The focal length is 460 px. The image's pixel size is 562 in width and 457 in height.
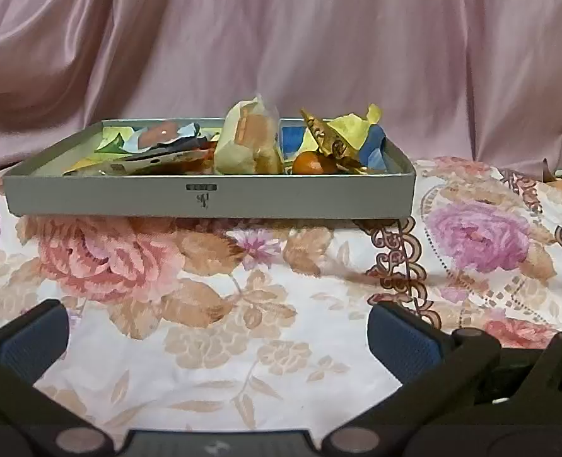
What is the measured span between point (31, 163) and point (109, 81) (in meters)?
0.259

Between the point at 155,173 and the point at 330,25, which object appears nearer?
the point at 155,173

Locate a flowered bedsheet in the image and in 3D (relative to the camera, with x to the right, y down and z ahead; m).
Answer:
(213, 322), at (-0.049, 0.070, 0.340)

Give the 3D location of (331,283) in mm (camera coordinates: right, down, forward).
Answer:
(42, 45, 379)

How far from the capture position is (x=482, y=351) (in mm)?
85

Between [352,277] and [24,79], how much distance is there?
45.7 cm

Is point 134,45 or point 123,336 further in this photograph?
point 134,45

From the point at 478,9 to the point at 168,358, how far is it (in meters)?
0.695

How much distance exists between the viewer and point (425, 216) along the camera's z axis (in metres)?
0.382

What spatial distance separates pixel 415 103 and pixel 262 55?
0.255 metres

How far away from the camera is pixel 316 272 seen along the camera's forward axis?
380mm

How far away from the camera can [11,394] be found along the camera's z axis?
62 millimetres

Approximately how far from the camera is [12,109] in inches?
20.83

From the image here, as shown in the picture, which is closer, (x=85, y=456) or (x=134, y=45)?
(x=85, y=456)

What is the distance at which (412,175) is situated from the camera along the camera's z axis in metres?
0.347

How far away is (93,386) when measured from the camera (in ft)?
0.883

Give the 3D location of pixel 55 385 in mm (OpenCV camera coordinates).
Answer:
(-141, 105, 263)

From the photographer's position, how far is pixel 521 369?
0.082 m
